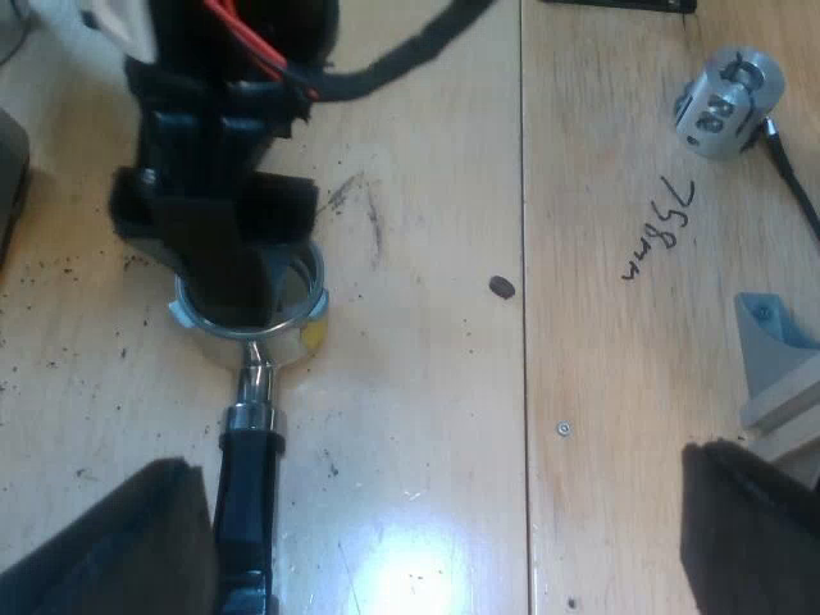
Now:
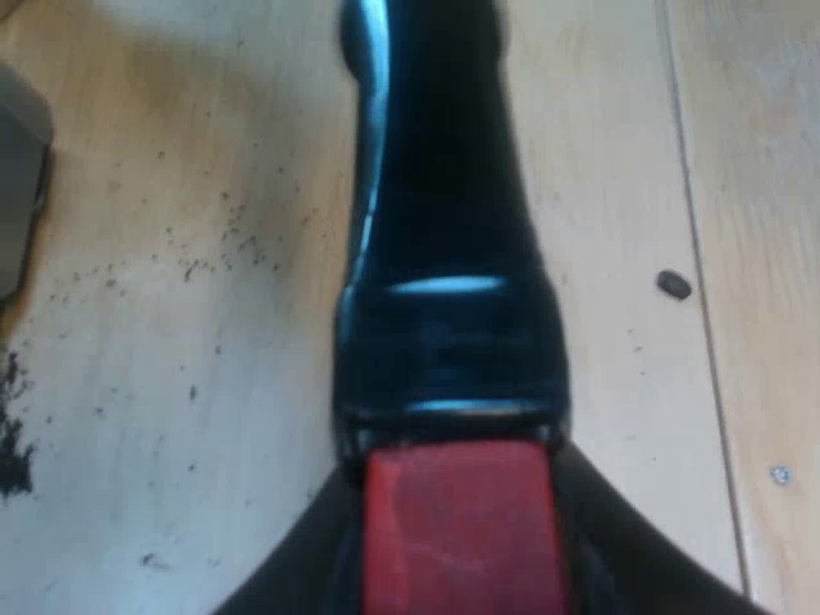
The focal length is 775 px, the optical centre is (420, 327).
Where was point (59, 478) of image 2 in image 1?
[19, 411]
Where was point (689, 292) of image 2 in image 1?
[513, 293]
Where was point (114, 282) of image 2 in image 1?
[70, 270]
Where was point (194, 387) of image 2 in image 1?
[125, 349]
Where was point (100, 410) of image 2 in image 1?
[53, 363]
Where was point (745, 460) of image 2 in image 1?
[538, 418]
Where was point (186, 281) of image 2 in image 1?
[124, 271]
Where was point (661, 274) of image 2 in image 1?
[493, 279]
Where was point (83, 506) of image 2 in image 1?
[36, 432]
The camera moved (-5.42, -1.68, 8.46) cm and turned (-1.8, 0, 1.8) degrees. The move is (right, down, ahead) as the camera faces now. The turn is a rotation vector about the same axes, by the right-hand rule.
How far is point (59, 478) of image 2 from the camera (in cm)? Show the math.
Same point in image 1: (19, 411)
Lens distortion: small
With the camera's turn undone = (19, 411) rotated by (1.8, 0, -1.8) degrees = (23, 399)
Parallax in y = 399 − 478 = -79 px
Pixels from centre = 399 − 327 = 72 px
Depth = (focal length × move down − pixels from centre × move ahead) / parallax = (775 × (-1.68) − 72 × 8.46) / (-79) = (-1302 − 609.12) / (-79) = -1911.12 / (-79) = 24.2 cm
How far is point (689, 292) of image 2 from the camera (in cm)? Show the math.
Same point in image 1: (513, 293)
Lens distortion: small
With the camera's turn undone = (513, 293) rotated by (1.8, 0, -1.8) degrees = (512, 266)
Parallax in x = 512 − 689 = -177 px
Pixels from centre = 512 − 420 = 92 px
Depth = (focal length × move right − pixels from centre × move ahead) / parallax = (775 × (-5.42) − 92 × 8.46) / (-177) = (-4200.5 − 778.32) / (-177) = -4978.82 / (-177) = 28.1 cm
